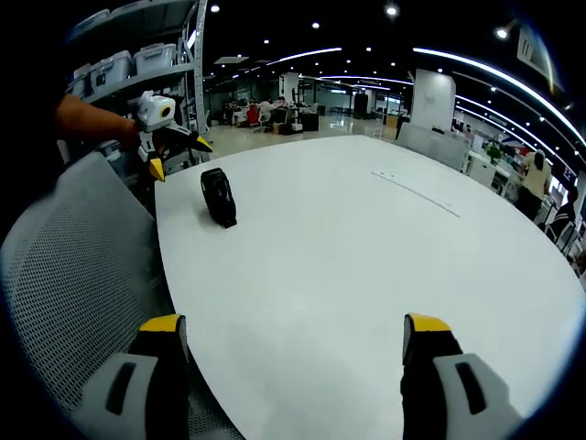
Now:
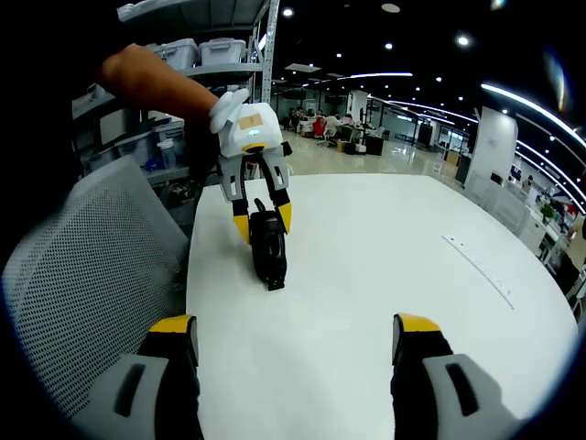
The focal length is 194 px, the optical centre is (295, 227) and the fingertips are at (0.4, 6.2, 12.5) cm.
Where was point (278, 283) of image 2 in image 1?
[231, 220]
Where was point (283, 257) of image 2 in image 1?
[231, 199]
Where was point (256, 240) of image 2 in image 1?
[207, 188]
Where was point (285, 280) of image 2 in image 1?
[236, 218]
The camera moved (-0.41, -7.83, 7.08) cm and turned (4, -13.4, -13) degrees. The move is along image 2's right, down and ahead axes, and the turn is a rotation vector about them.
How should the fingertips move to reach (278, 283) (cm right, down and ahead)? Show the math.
Match in image 1: (231, 220)
Lens distortion: small
With the camera's turn undone = (231, 220) rotated by (-4, 13.4, 13) degrees = (280, 225)
Parallax in y = 225 − 283 = -58 px
Pixels from centre = 225 − 227 = -2 px
Depth = (focal length × move down − pixels from centre × move ahead) / parallax = (194 × (-7.83) − (-2) × 7.08) / (-58) = (-1519.02 − (-14.16)) / (-58) = -1504.86 / (-58) = 25.9 cm
Right of the camera ≈ -2.4 cm
Down from the camera ≈ 7.8 cm
Offset = (right, down, depth) − fingertips = (-2.4, 7.8, 25.9) − (0.4, 6.2, 12.5) = (-2.8, 1.6, 13.4) cm
Would closing now pinch that exact spot? no
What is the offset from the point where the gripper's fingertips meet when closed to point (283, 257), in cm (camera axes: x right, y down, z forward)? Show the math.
Match in image 1: (231, 199)
Lens distortion: small
With the camera's turn undone = (231, 199) rotated by (-4, 13.4, 13) degrees = (284, 206)
Parallax in y = 206 − 257 = -51 px
Pixels from centre = 206 − 227 = -21 px
Depth = (focal length × move down − pixels from centre × move ahead) / parallax = (194 × (-7.83) − (-21) × 7.08) / (-51) = (-1519.02 − (-148.68)) / (-51) = -1370.34 / (-51) = 26.9 cm
Right of the camera = (x − centre x) × depth / focal length = (283 − 295) × 26.9 / 194 = -1.7 cm
Down from the camera = (y − centre y) × depth / focal length = (257 − 227) × 26.9 / 194 = 4.2 cm
Offset = (right, down, depth) − fingertips = (-1.7, 4.2, 26.9) − (0.4, 6.2, 12.5) = (-2.1, -2.0, 14.4) cm
Would closing now pinch that exact spot? no
